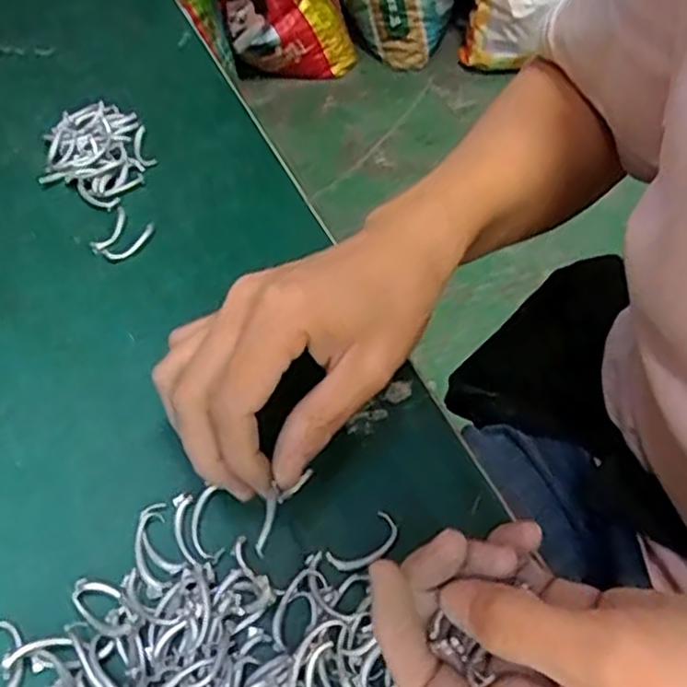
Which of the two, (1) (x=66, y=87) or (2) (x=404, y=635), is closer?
(2) (x=404, y=635)

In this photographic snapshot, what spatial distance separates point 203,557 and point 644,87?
0.267m

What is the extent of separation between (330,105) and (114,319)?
4.455 ft

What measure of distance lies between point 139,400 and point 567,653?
0.697ft

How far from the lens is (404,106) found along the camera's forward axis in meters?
1.608

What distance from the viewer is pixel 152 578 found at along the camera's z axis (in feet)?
0.900

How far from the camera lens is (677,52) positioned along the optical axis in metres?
0.277

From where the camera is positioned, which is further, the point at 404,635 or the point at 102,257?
the point at 102,257

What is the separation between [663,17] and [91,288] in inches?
10.97

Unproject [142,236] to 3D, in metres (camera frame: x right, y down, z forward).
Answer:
(-0.103, -0.055, 0.373)

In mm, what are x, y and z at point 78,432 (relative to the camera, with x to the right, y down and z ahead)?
(-116, 39, 320)

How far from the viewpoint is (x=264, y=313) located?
0.250 m

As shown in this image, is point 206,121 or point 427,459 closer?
point 427,459

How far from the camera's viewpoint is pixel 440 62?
68.09 inches

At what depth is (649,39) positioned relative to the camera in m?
0.295

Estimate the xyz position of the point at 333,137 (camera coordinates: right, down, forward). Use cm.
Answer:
(-2.0, -43.5, 153.8)

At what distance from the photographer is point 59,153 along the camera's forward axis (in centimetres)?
40.4

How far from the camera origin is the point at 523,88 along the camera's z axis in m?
0.390

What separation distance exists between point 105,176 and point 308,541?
22.7cm

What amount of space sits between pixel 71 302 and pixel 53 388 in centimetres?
4.9

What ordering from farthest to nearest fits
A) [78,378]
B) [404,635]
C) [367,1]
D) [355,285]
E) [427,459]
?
1. [367,1]
2. [78,378]
3. [427,459]
4. [355,285]
5. [404,635]

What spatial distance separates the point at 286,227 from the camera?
0.385 metres

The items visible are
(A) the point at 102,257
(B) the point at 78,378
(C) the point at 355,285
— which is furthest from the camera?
(A) the point at 102,257
